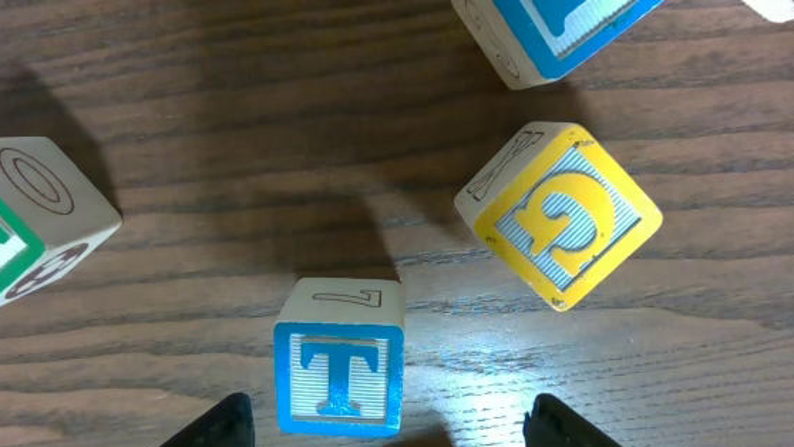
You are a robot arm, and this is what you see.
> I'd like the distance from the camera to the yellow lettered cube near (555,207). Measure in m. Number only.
0.096
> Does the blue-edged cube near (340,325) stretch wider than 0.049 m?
no
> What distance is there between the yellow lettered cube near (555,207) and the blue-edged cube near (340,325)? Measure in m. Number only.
0.053
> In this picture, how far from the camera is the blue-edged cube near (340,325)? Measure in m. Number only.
0.103
